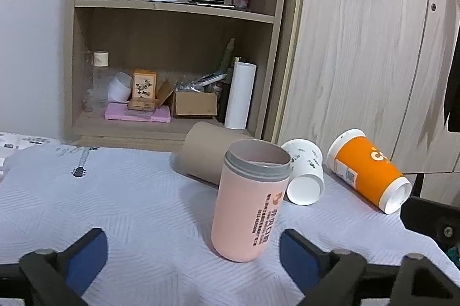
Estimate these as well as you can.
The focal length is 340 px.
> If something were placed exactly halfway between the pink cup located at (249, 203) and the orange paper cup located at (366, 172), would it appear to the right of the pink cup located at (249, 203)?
yes
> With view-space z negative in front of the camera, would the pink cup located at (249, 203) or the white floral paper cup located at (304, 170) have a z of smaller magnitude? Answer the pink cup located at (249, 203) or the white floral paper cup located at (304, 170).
the pink cup
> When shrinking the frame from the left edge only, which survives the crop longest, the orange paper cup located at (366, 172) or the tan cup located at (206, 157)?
the orange paper cup
